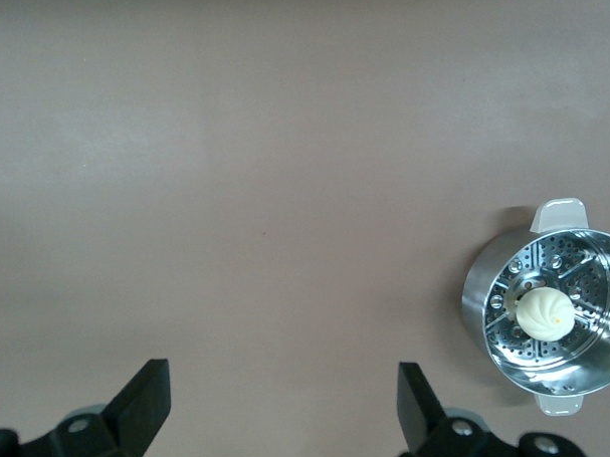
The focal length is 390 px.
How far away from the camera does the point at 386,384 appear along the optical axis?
0.615 metres

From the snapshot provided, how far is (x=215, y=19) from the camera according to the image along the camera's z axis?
0.538m

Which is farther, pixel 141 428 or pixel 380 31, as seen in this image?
pixel 380 31

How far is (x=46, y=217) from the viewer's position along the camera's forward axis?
0.583m

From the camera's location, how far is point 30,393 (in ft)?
2.051

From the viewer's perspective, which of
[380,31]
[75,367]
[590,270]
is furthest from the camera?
[75,367]

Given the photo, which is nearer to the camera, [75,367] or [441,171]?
[441,171]

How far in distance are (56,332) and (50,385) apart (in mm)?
90

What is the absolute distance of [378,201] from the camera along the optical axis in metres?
0.572

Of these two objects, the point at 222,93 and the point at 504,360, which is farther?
the point at 504,360

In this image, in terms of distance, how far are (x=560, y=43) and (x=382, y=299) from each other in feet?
1.460

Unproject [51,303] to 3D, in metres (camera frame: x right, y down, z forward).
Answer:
(-0.391, 0.116, 0.603)

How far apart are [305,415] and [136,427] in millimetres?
560

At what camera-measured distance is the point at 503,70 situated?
1.777 ft

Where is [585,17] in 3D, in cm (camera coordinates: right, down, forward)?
(39.0, -29.4, 53.0)

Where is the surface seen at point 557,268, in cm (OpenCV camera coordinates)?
(38.5, 6.1, 58.1)

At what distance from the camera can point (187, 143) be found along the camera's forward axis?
0.563 meters

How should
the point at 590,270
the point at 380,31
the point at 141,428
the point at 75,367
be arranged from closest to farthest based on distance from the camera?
the point at 141,428 → the point at 380,31 → the point at 590,270 → the point at 75,367

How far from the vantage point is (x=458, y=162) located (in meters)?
0.561

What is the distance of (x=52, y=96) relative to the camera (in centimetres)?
55.7

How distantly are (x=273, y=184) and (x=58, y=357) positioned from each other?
438mm

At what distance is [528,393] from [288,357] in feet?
1.280

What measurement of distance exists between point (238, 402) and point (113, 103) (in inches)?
19.34
